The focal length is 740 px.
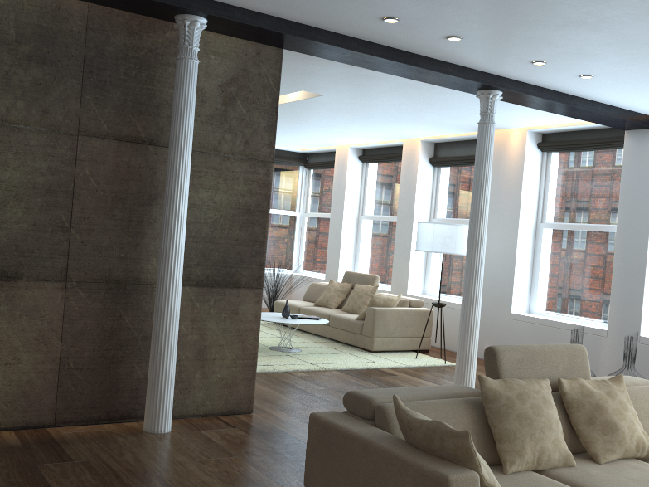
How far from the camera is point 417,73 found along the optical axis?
20.5ft

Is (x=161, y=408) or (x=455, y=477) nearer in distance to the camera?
(x=455, y=477)

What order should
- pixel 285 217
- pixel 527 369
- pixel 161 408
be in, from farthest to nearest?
pixel 285 217 → pixel 161 408 → pixel 527 369

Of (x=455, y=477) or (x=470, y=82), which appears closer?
(x=455, y=477)

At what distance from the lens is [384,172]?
486 inches

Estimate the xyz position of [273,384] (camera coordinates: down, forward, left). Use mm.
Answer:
(1346, 7019, 492)

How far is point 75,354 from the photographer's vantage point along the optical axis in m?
5.04

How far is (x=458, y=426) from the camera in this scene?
12.0ft

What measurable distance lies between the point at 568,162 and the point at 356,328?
3.40 meters

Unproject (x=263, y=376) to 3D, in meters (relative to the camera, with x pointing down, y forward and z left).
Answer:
(1.33, 7.38, 0.61)

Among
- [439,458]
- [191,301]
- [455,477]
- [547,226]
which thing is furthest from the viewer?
[547,226]

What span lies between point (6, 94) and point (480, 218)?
4072 millimetres

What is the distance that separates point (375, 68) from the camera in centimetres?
618

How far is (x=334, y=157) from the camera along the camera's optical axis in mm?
13468

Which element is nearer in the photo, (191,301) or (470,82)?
(191,301)

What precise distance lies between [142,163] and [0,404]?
6.17 ft

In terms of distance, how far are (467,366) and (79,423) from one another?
342 cm

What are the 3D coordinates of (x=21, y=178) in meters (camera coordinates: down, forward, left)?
(-0.42, 4.78, 1.98)

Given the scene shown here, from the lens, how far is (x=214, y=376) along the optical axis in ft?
18.5

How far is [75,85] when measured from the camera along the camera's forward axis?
493 centimetres

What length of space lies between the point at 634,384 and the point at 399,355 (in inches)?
188

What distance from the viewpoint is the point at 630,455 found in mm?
4031

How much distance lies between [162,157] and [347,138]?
254 inches
